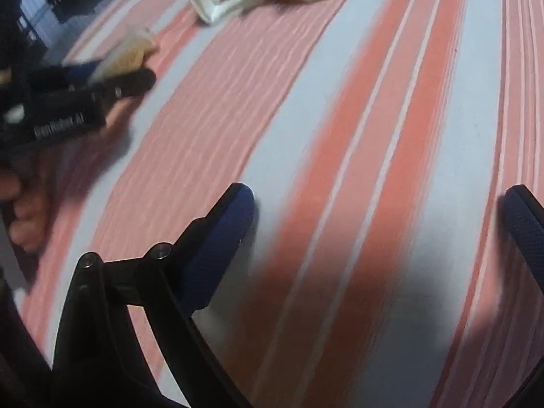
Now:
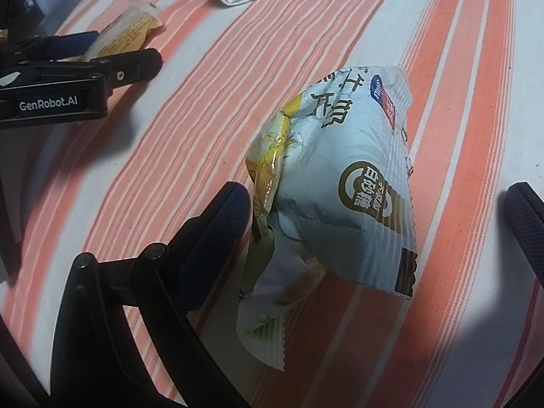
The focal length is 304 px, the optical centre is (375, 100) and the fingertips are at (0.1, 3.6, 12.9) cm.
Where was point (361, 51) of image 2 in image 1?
[320, 51]
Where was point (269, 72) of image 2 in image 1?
[242, 77]
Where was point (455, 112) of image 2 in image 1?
[399, 95]
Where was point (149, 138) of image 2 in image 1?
[149, 146]
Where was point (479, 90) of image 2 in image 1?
[423, 73]
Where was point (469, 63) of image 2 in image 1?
[416, 51]
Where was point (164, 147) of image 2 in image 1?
[160, 152]
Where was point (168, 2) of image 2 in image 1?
[161, 26]
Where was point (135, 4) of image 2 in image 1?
[132, 30]
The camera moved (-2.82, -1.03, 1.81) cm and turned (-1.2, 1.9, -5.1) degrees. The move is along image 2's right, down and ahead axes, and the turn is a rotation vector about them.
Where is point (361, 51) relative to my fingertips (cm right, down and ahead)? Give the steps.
Match in image 1: (320, 51)
Lens distortion: small
Corrected for the turn = (320, 51) rotated by (1.2, -1.9, 5.1) degrees = (314, 39)
Shift in x = 314 − 361 = -47 px
Pixels from centre = 314 − 375 = -61 px
Depth = (focal length × move right − pixels from centre × move ahead) ÷ shift = (304 × (-2.82) − (-61) × 1.81) ÷ (-47) = (-857.28 − (-110.41)) ÷ (-47) = -746.87 ÷ (-47) = 15.9 cm
Right of the camera = (x − centre x) × depth ÷ focal length = (361 − 375) × 15.9 ÷ 304 = -0.7 cm
Down from the camera = (y − centre y) × depth ÷ focal length = (51 − 100) × 15.9 ÷ 304 = -2.6 cm
Offset = (right, down, depth) − fingertips = (-0.7, -2.6, 15.9) − (0.1, 3.6, 12.9) = (-0.8, -6.2, 3.0) cm
Would the fingertips close on that exact spot? no
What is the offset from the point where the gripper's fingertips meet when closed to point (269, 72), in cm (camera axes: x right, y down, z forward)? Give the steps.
Match in image 1: (242, 77)
Lens distortion: too large to triangulate
Depth by eye ≈ 14.8 cm
Right of the camera ≈ -5.4 cm
Down from the camera ≈ -1.4 cm
Offset = (right, down, depth) − fingertips = (-5.4, -1.4, 14.8) − (0.1, 3.6, 12.9) = (-5.5, -5.0, 1.9) cm
Would the fingertips close on that exact spot? no
